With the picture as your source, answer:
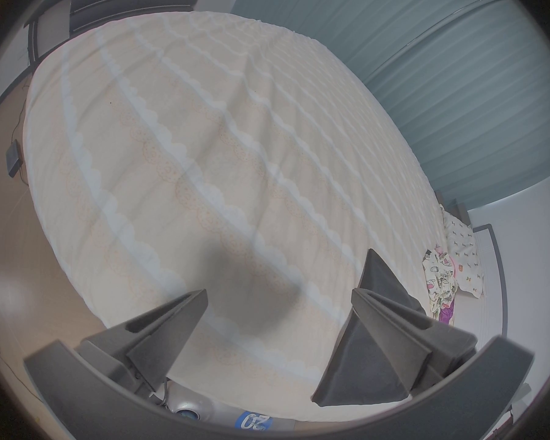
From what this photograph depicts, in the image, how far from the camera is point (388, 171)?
1.249 feet

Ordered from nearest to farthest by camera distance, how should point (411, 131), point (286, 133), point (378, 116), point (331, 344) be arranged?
1. point (331, 344)
2. point (286, 133)
3. point (378, 116)
4. point (411, 131)

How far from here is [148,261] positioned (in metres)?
0.099

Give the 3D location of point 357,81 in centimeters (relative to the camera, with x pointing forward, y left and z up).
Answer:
(67.2, -48.7, 81.8)

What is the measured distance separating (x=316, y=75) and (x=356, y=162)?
0.315 metres

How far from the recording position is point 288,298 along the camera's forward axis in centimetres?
14.6

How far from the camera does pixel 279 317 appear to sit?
13.6 cm

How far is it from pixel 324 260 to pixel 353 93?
69.0 centimetres

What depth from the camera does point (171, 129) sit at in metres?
0.128

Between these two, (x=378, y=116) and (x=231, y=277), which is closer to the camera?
(x=231, y=277)

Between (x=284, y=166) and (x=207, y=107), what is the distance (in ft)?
0.389

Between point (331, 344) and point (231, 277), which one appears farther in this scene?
point (331, 344)

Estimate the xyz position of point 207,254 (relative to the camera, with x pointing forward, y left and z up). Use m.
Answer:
(0.123, 0.055, -0.028)

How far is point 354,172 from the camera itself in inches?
10.68

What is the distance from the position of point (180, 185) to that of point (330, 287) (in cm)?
19.1

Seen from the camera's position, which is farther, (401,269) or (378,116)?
(378,116)

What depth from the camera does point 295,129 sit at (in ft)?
0.720

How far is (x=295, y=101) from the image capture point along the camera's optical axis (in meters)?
0.243

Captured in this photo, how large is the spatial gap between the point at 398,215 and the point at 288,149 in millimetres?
338

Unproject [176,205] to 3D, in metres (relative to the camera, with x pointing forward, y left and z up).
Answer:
(0.119, 0.082, 0.011)

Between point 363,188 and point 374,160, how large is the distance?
0.481 ft

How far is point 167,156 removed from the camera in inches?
4.82

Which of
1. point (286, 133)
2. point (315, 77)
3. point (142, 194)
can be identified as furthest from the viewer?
point (315, 77)
